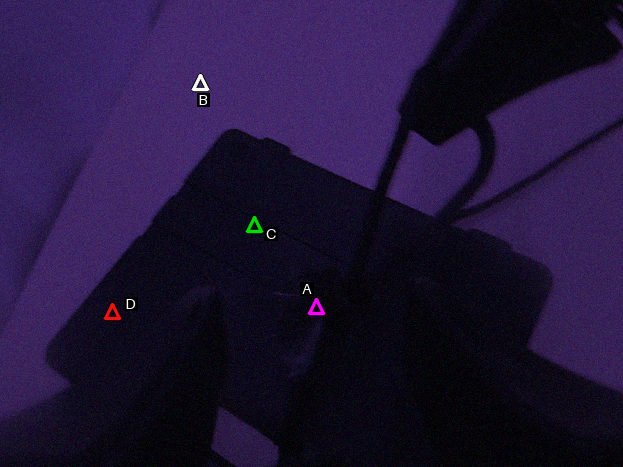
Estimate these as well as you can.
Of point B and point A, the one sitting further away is point B.
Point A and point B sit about 29.6 cm from each other.
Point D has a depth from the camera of 31.4 cm.
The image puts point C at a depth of 33.1 cm.
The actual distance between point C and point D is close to 10.8 cm.
